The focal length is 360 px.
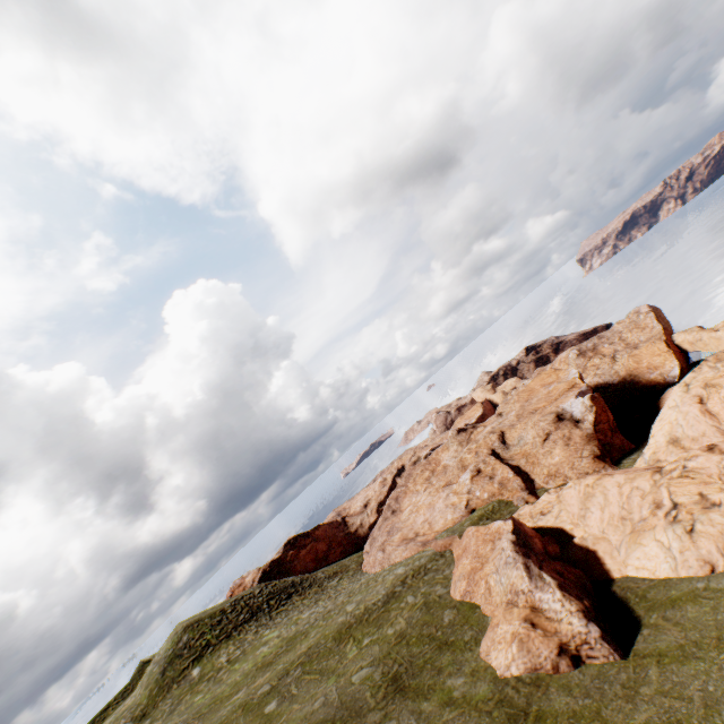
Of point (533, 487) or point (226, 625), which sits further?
point (226, 625)

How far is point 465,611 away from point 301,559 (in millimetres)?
44071

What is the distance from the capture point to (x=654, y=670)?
1121 centimetres

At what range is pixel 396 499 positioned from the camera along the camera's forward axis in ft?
193

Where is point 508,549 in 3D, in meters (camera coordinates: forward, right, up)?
(19.44, 7.87, -10.05)

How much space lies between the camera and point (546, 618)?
49.5 feet

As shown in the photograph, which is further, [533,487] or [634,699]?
[533,487]

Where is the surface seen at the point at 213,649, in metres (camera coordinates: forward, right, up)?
(36.69, -15.08, -29.18)

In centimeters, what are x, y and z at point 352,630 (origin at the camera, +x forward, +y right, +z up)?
(2473, -66, -1836)

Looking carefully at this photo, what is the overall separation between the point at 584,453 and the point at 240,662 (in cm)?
3590

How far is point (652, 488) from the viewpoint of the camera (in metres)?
18.3

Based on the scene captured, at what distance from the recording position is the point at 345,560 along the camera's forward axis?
51.4 m

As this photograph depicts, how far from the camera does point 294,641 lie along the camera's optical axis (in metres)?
28.4

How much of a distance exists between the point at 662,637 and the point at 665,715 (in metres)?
3.48

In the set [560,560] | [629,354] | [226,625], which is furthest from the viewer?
[629,354]

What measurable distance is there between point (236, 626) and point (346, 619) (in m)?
20.1

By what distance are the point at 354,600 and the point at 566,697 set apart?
2263 centimetres

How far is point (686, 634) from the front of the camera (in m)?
11.9

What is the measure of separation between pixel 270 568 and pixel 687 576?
53114 millimetres

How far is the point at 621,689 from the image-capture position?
1121 centimetres

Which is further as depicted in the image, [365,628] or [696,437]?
[365,628]

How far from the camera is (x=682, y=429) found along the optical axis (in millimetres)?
21766

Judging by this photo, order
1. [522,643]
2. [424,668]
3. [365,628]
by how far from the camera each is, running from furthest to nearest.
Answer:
[365,628]
[424,668]
[522,643]
